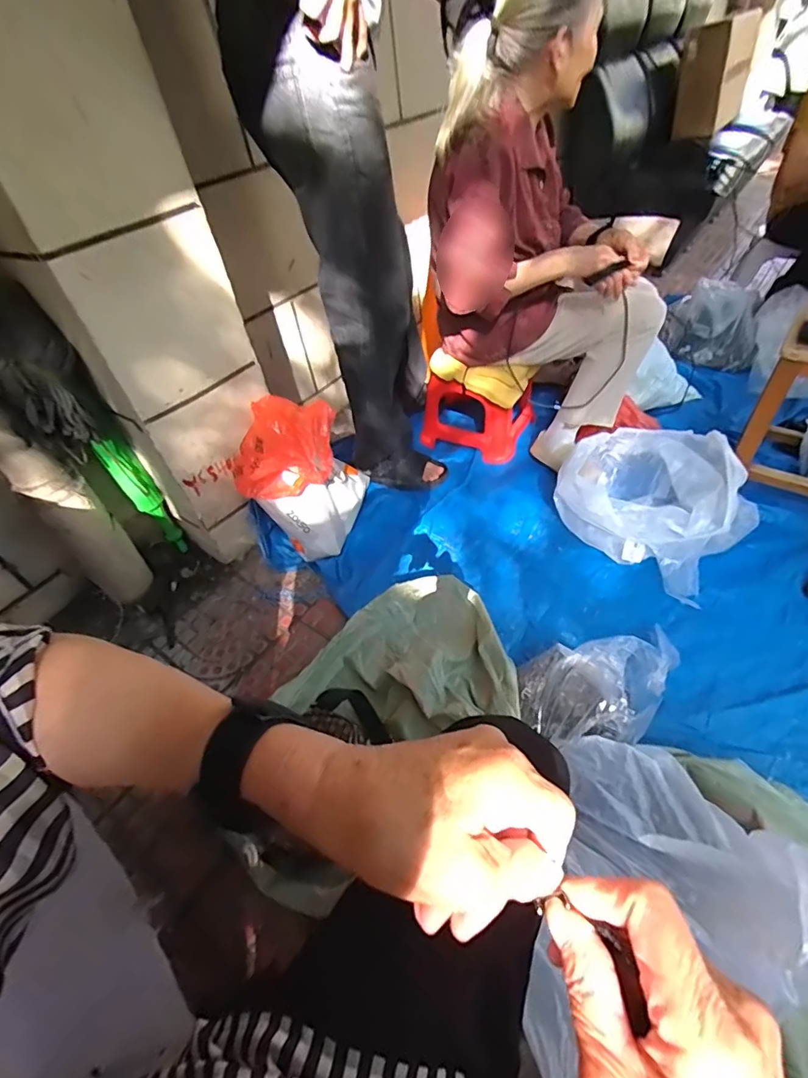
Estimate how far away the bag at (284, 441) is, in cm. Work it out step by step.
Endpoints: (270, 394), (270, 500)
Physical size ≈ 23.9 cm
Size in pixels = 500 - 394 = 106 px
Focal length ≈ 480 px
Depth = focal length · physical size / size in pixels = 480 · 23.9 / 106 = 108.2 cm
